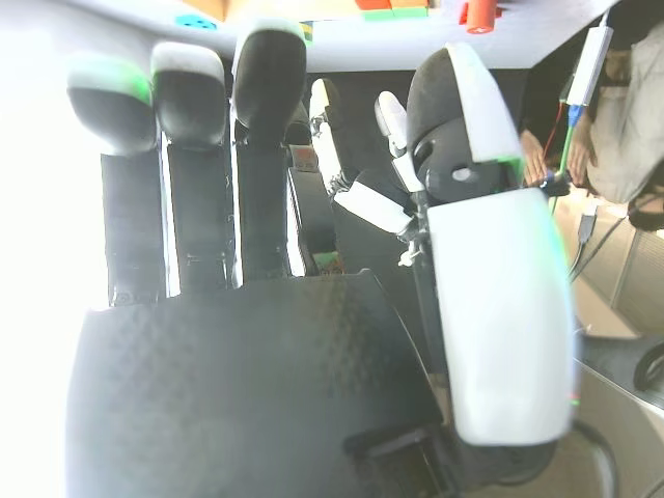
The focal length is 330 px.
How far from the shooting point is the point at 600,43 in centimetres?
37.2
